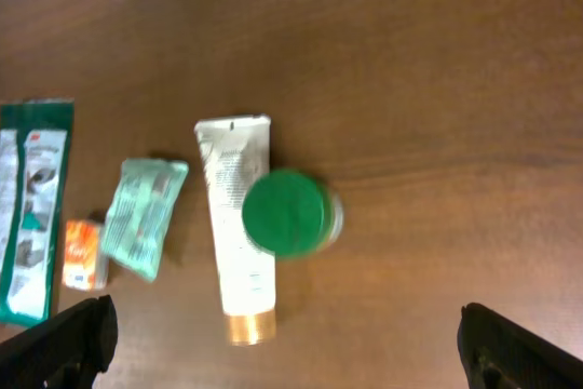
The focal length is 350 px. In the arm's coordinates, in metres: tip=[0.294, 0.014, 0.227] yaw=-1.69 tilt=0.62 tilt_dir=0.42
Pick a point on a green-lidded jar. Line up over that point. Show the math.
Green-lidded jar: pixel (293, 212)
Spot straight below the gripper: (370, 255)
Gap right in the image ≈ -0.047 m
Gap up in the image ≈ 0.036 m
Image right, in the arm's axes = (cos(yaw), sin(yaw)) = (cos(-1.69), sin(-1.69)) = (-0.119, -0.993)
Image up, in the arm's axes = (-sin(yaw), cos(yaw)) = (0.993, -0.119)
Move = gap right * image right + gap up * image up = -0.047 * (-0.119, -0.993) + 0.036 * (0.993, -0.119) = (0.041, 0.042) m
New position = tip + move = (0.294, 0.014) + (0.041, 0.042) = (0.335, 0.056) m
Distance to move = sqrt(0.041^2 + 0.042^2) = 0.059 m
Lined up before the move (within 0.02 m)? 0.059 >= 0.02, so no
